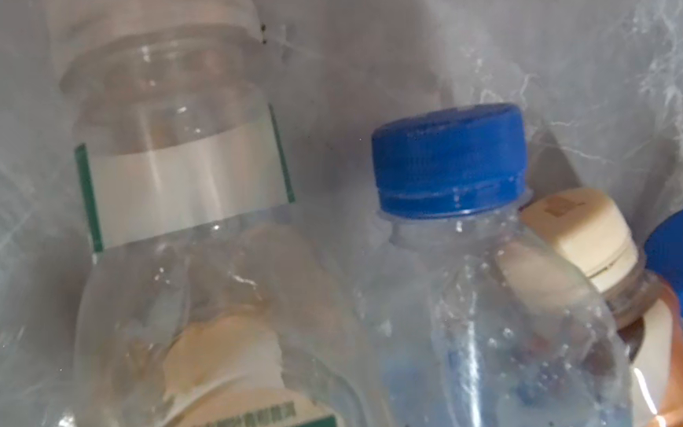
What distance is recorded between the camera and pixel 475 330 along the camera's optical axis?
11.5 centimetres

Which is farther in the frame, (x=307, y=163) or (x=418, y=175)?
(x=307, y=163)

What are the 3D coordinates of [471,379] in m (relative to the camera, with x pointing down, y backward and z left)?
(0.032, -0.113, -0.026)

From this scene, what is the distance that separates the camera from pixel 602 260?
0.145 metres

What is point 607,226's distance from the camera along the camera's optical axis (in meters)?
0.147

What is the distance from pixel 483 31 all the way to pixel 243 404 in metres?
0.124

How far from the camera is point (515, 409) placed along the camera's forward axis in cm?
11.3

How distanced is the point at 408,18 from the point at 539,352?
0.087m

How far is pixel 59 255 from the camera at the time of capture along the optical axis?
0.118m

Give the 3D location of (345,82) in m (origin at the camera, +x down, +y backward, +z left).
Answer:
(-0.032, -0.144, 0.000)

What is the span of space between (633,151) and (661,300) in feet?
0.188

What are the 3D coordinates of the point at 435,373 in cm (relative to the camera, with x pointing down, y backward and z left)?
(3.2, -11.5, -1.9)

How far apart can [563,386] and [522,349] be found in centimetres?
1.2

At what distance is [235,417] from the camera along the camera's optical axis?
77 millimetres

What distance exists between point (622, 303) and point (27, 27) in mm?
158

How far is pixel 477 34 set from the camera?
0.160 m

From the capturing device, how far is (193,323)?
0.081m

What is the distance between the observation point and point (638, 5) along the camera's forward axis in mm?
183

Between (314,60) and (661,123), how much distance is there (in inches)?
4.84
